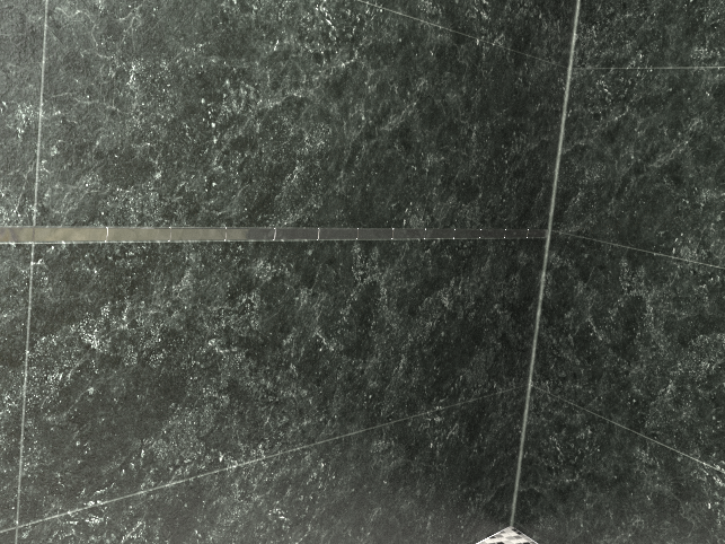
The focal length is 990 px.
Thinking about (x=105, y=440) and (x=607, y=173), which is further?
(x=607, y=173)

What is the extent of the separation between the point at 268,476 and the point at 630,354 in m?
1.18

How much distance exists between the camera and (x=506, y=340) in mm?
3244

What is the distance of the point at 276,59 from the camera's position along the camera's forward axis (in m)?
2.23

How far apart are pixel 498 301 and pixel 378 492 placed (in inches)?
29.6

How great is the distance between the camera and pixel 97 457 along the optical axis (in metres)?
2.03

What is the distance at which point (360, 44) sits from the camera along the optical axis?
2435 mm

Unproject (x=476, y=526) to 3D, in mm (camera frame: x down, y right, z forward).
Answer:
(857, 380, 3287)

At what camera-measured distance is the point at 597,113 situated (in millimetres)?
3140

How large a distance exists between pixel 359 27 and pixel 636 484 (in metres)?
1.56

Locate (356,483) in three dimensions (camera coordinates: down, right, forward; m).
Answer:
(0.58, -0.01, 2.71)

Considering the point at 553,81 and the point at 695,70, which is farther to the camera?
the point at 553,81

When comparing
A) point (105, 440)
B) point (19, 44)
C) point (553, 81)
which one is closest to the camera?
point (19, 44)

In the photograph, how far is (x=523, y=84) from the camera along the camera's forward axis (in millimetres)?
3065

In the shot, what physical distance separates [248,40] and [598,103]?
140 cm

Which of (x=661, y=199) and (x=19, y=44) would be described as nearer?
(x=19, y=44)

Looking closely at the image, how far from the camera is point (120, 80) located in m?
1.93

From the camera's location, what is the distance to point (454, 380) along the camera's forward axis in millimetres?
3029

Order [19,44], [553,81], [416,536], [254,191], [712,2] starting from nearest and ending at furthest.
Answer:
1. [19,44]
2. [254,191]
3. [712,2]
4. [416,536]
5. [553,81]

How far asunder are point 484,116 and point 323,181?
28.4 inches

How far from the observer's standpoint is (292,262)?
7.79 feet

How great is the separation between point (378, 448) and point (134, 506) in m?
0.82

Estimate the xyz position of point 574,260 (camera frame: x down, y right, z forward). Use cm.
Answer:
(-4, 70, 322)
